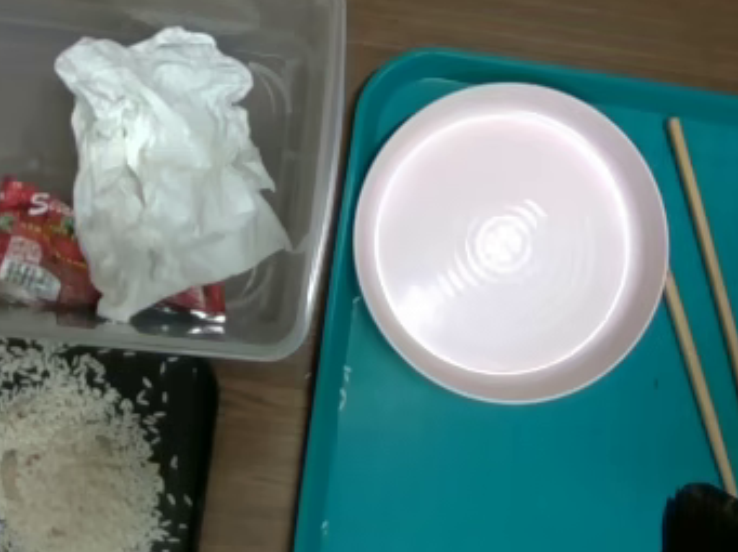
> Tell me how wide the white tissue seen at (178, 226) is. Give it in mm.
around 96 millimeters
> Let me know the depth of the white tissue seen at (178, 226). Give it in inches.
around 14.8 inches
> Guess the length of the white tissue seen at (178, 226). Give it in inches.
around 5.4 inches
